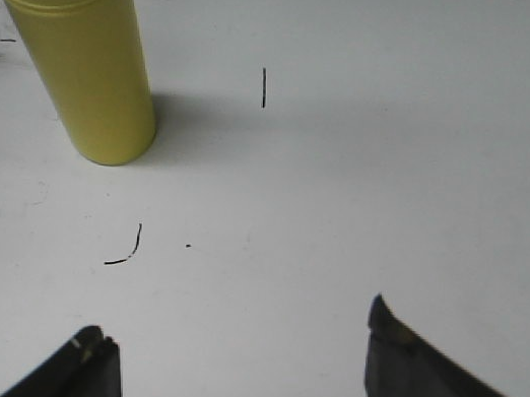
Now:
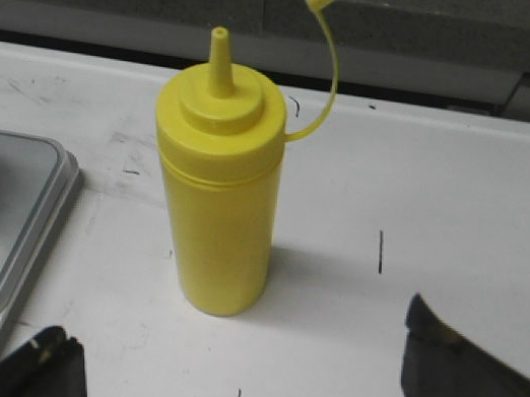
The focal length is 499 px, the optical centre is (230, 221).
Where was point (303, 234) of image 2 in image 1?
[188, 81]
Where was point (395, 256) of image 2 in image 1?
[276, 90]
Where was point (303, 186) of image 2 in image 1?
[185, 35]
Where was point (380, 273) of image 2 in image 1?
[264, 107]
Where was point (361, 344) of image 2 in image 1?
[248, 171]
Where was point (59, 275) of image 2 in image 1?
out of view
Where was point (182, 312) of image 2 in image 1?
[78, 166]
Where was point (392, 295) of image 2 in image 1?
[274, 126]
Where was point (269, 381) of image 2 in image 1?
[167, 213]
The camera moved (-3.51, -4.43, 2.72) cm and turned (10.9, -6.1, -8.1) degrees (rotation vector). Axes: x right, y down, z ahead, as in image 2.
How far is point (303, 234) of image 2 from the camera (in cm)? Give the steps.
Match in image 1: (188, 81)
Lens distortion: small
Corrected for the turn = (188, 81) rotated by (-10.9, 6.1, 8.1) degrees = (255, 179)
Shift in y = 179 - 234 = -55 px
Pixels from centre = 179 - 221 = -42 px
Depth = (focal length * move down - pixels from centre * move ahead) / shift = (499 * (-4.43) - (-42) * 2.72) / (-55) = (-2210.57 - (-114.24)) / (-55) = -2096.33 / (-55) = 38.1 cm
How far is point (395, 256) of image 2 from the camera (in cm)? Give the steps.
Match in image 1: (276, 90)
Lens distortion: small
Corrected for the turn = (276, 90) rotated by (-10.9, 6.1, 8.1) degrees = (339, 198)
Shift in y = 198 - 256 = -58 px
Pixels from centre = 198 - 221 = -23 px
Depth = (focal length * move down - pixels from centre * move ahead) / shift = (499 * (-4.43) - (-23) * 2.72) / (-58) = (-2210.57 - (-62.56)) / (-58) = -2148.01 / (-58) = 37.0 cm
